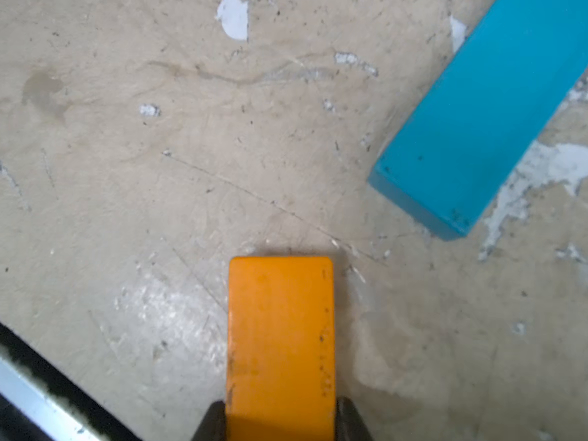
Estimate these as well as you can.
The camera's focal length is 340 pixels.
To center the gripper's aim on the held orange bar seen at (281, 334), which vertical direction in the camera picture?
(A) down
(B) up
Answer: (B)
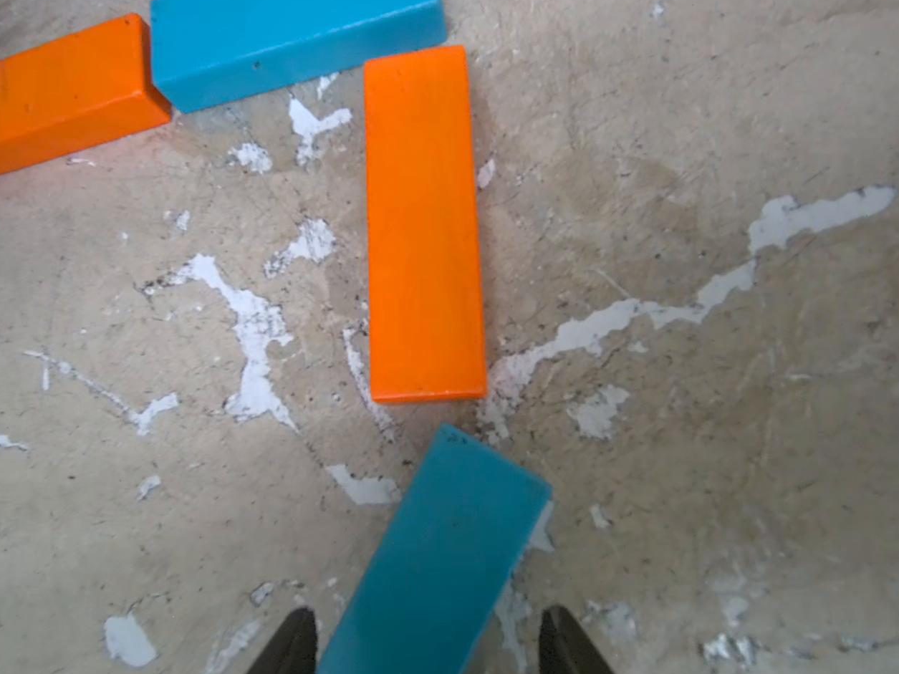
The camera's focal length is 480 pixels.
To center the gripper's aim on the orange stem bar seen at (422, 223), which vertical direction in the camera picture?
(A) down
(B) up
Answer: (B)
